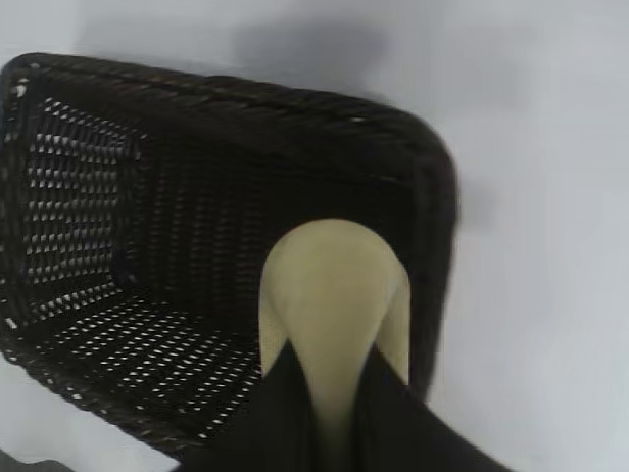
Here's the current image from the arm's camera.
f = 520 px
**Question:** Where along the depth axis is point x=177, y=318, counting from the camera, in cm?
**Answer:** 36.4 cm

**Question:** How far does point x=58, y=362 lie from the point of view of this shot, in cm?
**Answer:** 31.6 cm

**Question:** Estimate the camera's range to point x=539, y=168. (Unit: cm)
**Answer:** 28.6 cm

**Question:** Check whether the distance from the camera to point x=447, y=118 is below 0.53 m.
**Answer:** Yes

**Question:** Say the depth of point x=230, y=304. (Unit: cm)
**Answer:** 35.8 cm

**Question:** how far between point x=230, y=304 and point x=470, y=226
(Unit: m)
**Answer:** 0.166 m

